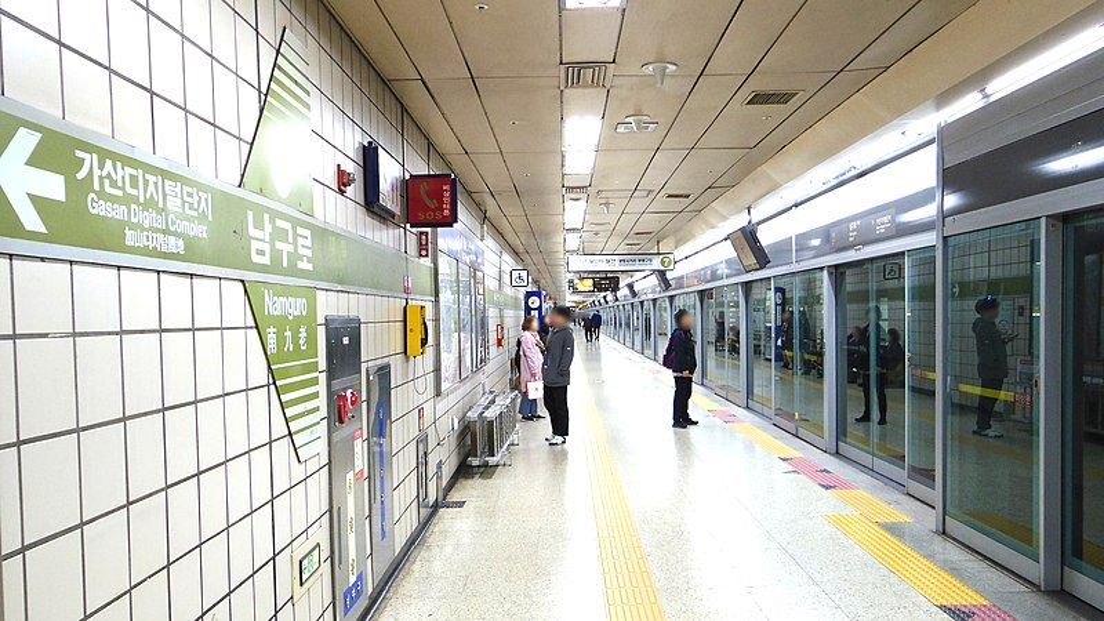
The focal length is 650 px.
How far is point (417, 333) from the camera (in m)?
4.277
